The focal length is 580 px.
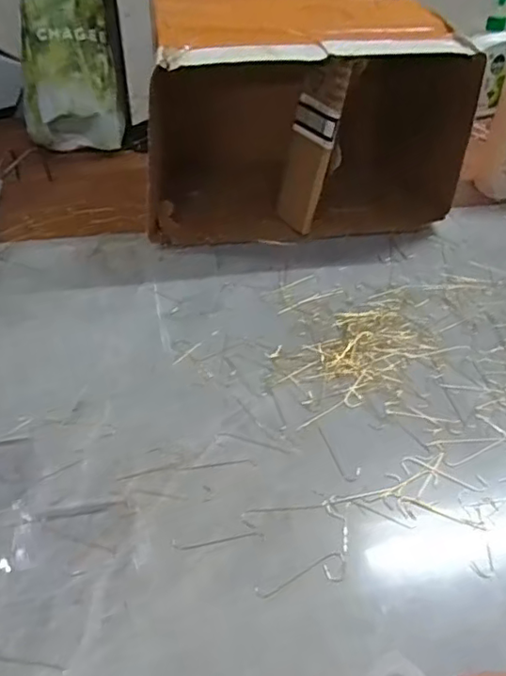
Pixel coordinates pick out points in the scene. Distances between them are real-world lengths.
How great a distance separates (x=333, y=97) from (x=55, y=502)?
1.546 ft

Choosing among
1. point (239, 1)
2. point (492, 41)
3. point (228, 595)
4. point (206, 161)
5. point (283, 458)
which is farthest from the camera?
point (492, 41)

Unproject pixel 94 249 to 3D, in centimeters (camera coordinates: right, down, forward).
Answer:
(-18.0, -10.0, 67.3)

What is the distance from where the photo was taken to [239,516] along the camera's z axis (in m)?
0.411

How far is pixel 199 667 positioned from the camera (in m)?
0.336

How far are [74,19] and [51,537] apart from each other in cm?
69.4

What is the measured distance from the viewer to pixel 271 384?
20.12 inches

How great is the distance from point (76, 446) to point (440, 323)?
0.364m

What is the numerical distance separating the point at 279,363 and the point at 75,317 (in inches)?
8.33

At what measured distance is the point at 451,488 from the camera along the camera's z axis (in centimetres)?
43.5

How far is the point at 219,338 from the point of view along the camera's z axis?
0.556m

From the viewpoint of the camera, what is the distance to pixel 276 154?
0.767 metres

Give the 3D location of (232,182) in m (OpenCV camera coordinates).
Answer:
(-0.027, -0.208, 0.792)

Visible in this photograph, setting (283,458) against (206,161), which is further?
(206,161)

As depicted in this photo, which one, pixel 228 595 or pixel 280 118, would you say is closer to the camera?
pixel 228 595

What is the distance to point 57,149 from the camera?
0.874 meters

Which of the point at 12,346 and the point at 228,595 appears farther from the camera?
the point at 12,346

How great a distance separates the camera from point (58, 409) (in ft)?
1.599

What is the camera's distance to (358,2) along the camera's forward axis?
70.6cm

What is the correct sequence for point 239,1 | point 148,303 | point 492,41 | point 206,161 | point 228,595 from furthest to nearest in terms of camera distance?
point 492,41, point 206,161, point 239,1, point 148,303, point 228,595

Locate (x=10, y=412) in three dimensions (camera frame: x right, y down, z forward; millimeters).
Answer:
(-200, 62, 482)

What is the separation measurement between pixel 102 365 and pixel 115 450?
9.9 cm

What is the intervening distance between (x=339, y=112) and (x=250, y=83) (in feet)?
0.554
